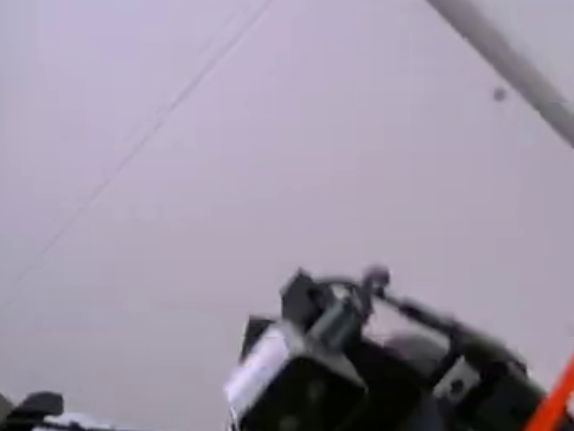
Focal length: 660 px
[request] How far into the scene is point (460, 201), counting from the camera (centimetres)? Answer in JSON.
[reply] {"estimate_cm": 89.6}
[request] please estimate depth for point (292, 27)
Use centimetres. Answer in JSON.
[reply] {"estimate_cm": 88.6}
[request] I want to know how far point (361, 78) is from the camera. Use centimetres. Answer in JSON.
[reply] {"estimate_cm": 89.1}
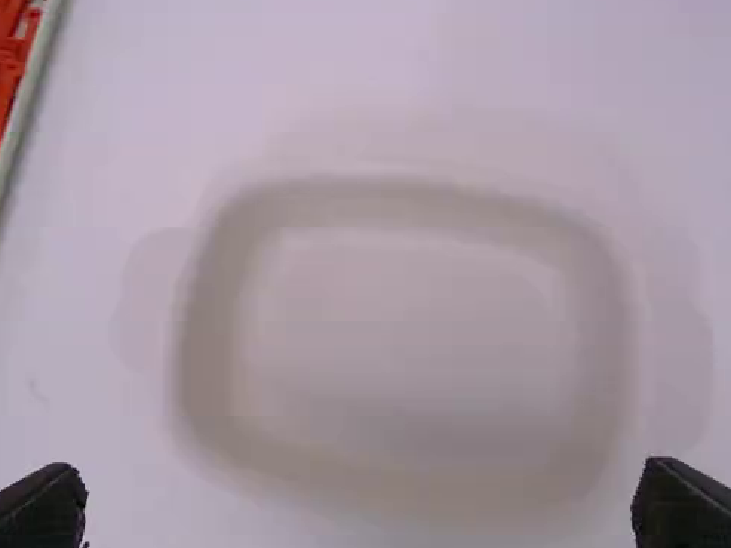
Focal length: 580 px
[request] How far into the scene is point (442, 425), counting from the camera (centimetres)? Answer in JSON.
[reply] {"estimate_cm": 25.7}
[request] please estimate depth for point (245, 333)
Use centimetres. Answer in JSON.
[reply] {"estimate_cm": 27.3}
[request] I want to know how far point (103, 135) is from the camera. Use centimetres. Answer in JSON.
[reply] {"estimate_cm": 31.0}
